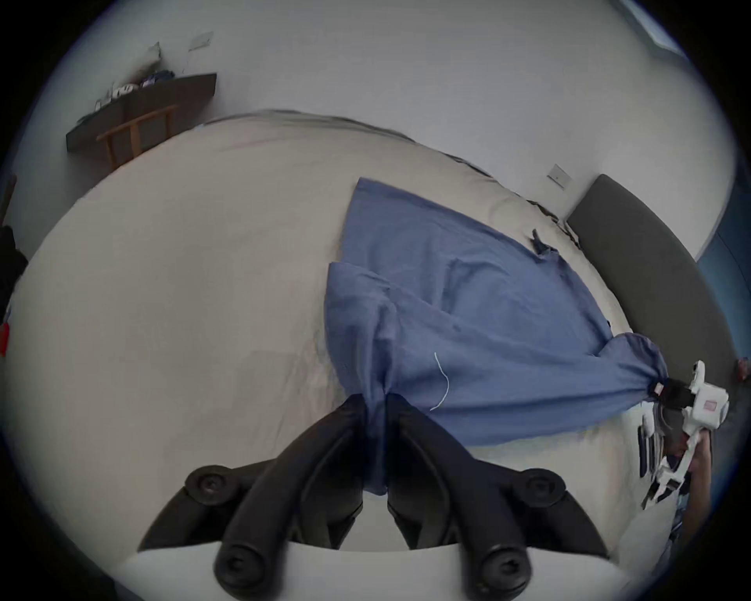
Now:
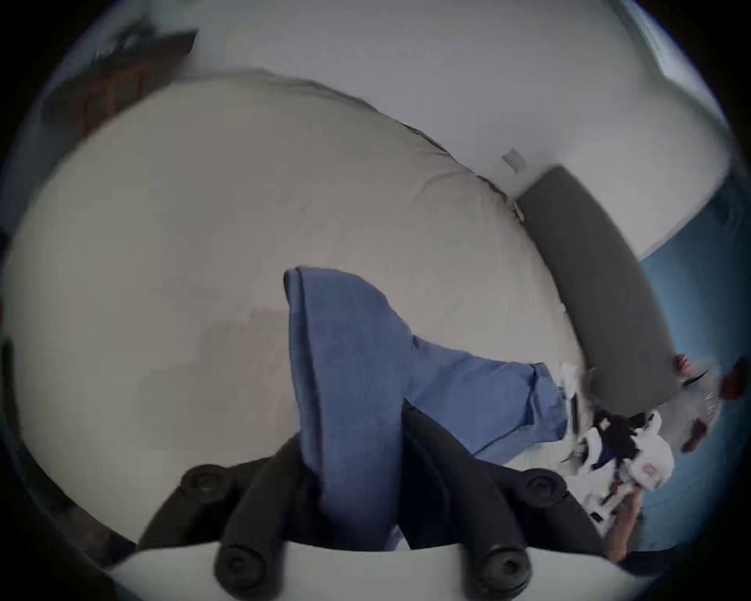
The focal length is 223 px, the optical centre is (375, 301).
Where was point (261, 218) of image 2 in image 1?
[311, 263]
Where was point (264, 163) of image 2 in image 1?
[307, 192]
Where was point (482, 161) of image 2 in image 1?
[527, 183]
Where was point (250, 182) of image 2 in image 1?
[291, 215]
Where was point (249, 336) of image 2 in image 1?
hidden
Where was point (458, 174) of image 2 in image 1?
[511, 200]
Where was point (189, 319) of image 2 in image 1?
[204, 433]
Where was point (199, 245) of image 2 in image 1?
[217, 308]
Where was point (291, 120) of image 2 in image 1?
[332, 149]
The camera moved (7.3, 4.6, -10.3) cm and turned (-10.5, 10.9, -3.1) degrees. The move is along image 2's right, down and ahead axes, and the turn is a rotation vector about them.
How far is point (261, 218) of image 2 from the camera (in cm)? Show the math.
Match in image 1: (311, 263)
Lens distortion: too large to triangulate
Depth ~ 30.2 cm
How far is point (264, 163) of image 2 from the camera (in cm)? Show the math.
Match in image 1: (307, 192)
Lens distortion: too large to triangulate
Depth ~ 35.7 cm
